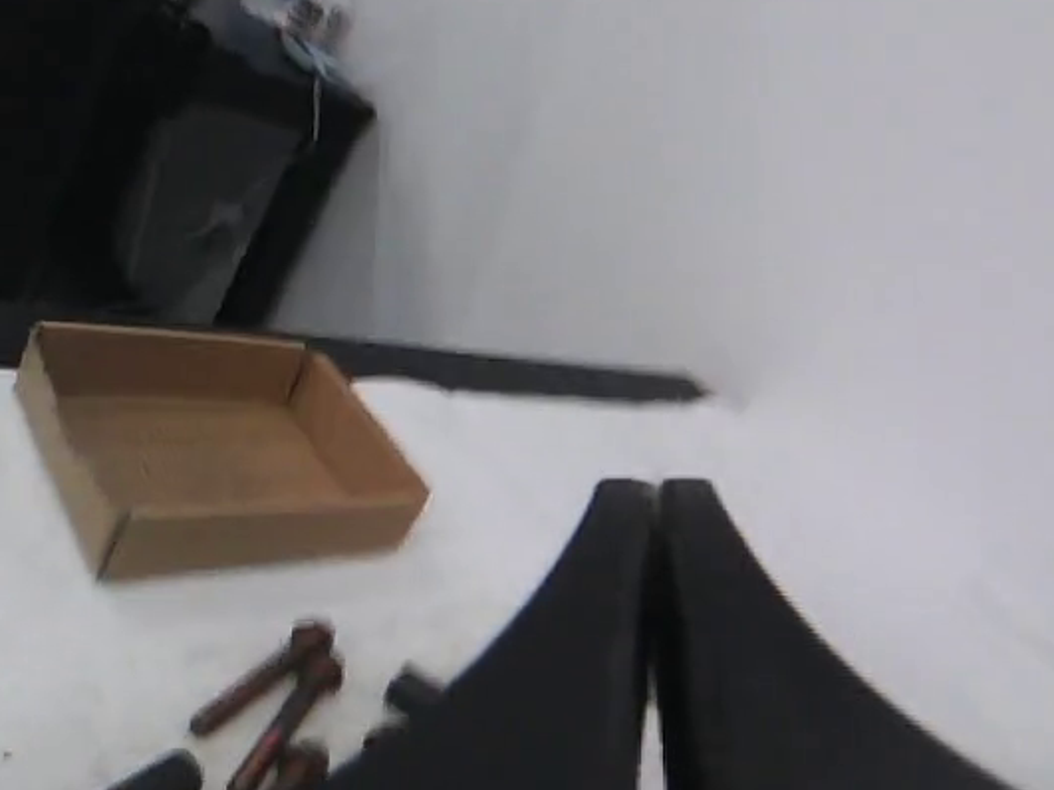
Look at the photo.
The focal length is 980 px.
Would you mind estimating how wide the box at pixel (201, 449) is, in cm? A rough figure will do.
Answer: 16 centimetres
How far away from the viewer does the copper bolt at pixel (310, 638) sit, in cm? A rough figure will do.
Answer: 42 centimetres
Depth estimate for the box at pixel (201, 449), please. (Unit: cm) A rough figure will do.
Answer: 52 centimetres
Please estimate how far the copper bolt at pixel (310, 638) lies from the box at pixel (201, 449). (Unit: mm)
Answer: 151 millimetres
